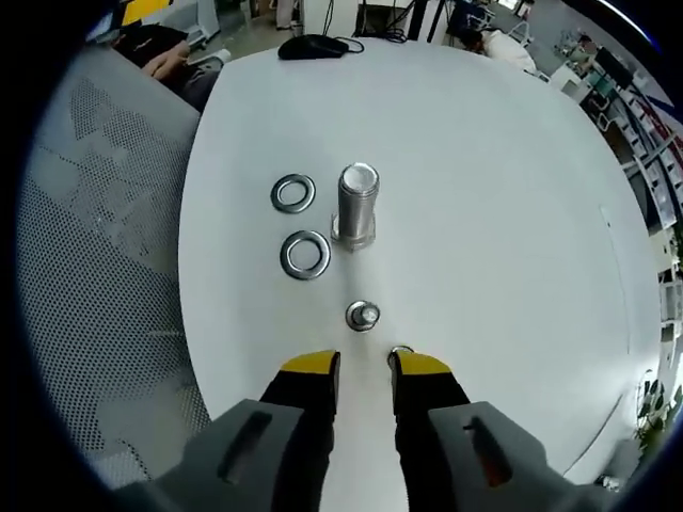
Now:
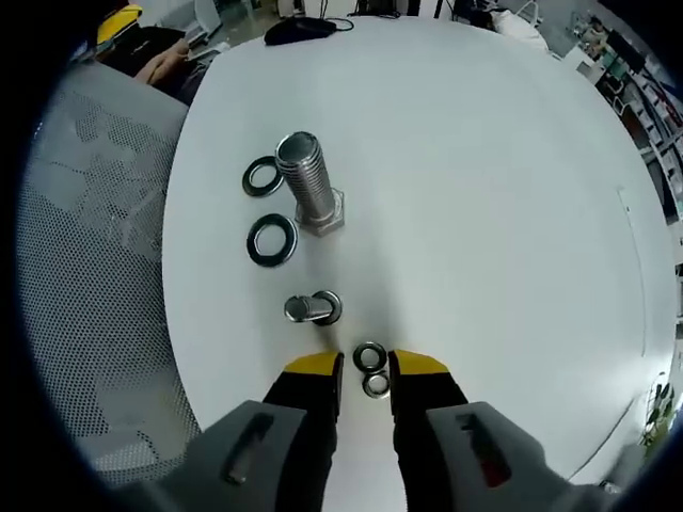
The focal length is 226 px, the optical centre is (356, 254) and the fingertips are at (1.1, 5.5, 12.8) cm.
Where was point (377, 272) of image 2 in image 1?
[397, 284]
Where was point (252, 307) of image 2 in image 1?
[285, 318]
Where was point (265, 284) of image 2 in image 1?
[298, 296]
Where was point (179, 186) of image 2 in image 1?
[196, 195]
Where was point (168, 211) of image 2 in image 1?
[183, 220]
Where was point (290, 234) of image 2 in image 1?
[323, 250]
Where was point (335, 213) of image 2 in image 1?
[369, 233]
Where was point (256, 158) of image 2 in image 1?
[283, 175]
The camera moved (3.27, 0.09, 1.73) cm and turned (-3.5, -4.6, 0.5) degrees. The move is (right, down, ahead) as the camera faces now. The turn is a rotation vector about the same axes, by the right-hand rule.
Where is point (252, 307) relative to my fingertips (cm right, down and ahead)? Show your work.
Match in image 1: (285, 318)
Lens distortion: too large to triangulate
Depth by eye ≈ 13.5 cm
Right of the camera ≈ -6.9 cm
Down from the camera ≈ 3.5 cm
From the fingertips = (right, down, depth) − fingertips = (-6.9, 3.5, 13.5) − (1.1, 5.5, 12.8) = (-8.0, -2.0, 0.7) cm
Between the fingers? no
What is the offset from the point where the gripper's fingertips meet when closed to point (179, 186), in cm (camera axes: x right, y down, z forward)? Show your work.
Match in image 1: (196, 195)
Lens distortion: too large to triangulate
Depth by eye ≈ 16.0 cm
Right of the camera ≈ -17.0 cm
Down from the camera ≈ -6.6 cm
From the fingertips = (right, down, depth) − fingertips = (-17.0, -6.6, 16.0) − (1.1, 5.5, 12.8) = (-18.1, -12.1, 3.2) cm
Between the fingers? no
